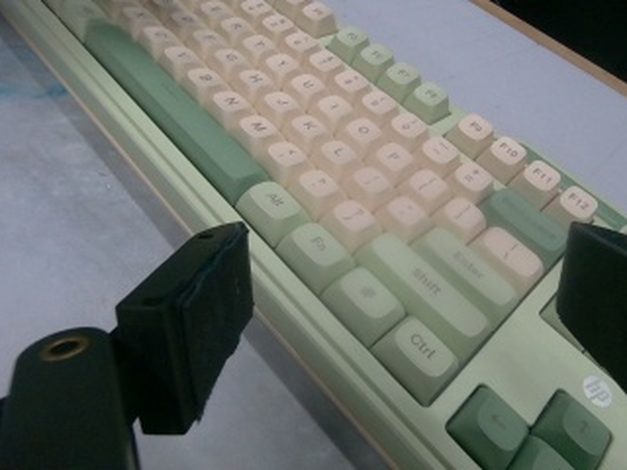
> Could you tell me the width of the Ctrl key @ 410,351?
Approximately 22 mm.
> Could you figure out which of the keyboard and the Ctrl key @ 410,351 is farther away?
The keyboard.
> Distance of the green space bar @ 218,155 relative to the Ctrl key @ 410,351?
Around 99 mm.
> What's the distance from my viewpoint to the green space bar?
158 mm, roughly.
